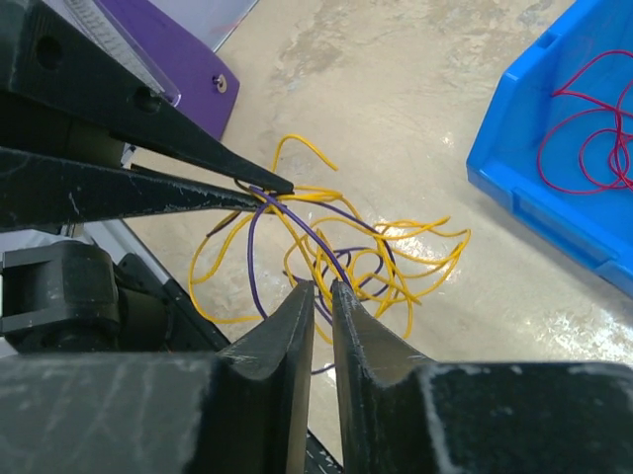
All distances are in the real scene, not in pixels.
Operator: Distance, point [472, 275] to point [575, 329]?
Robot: around 3.1 inches
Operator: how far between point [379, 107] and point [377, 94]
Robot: around 0.7 inches
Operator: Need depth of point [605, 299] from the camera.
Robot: around 10.6 inches
